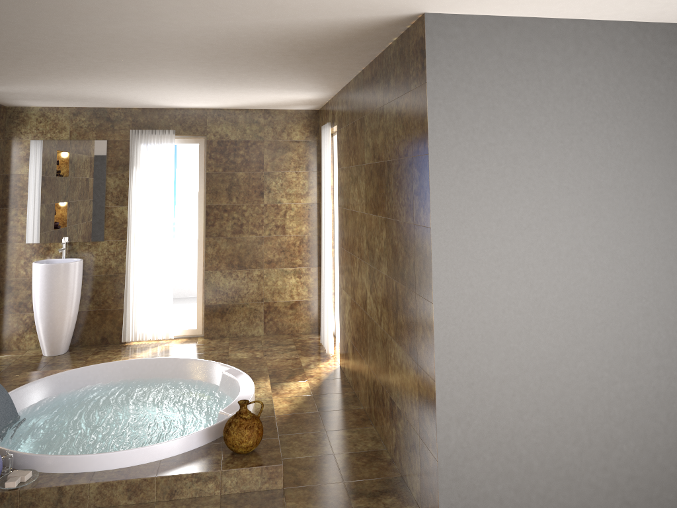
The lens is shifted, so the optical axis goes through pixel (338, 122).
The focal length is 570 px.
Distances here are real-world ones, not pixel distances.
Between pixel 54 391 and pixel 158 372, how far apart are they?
0.77m

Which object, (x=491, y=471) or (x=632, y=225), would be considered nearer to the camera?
(x=491, y=471)

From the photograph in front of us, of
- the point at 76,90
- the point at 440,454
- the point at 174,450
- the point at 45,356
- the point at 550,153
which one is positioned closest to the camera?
the point at 440,454

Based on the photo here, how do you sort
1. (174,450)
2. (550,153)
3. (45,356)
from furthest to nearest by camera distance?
(45,356) > (174,450) > (550,153)

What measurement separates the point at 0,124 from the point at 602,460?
5.93 meters

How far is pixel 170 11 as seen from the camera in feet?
9.24

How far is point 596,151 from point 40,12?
2.89m

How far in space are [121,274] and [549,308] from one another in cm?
471

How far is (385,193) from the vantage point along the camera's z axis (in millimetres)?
3616

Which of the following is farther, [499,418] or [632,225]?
[632,225]

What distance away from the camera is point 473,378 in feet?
8.95

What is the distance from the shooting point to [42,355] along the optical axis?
5614 mm

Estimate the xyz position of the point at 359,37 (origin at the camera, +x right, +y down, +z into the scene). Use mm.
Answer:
(126, -500, 3359)

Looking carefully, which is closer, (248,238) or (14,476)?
(14,476)

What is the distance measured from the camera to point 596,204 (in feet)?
9.63

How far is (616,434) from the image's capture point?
2.82 m

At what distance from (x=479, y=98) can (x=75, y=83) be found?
3467 mm

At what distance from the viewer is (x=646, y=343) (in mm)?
2900

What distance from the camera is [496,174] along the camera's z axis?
9.38ft

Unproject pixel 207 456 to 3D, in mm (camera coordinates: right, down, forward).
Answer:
(-736, 1884, 3223)

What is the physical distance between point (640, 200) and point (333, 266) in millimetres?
3850

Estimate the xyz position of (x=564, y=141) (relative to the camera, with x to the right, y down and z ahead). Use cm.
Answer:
(117, 10, 294)

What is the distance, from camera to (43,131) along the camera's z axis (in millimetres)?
6087
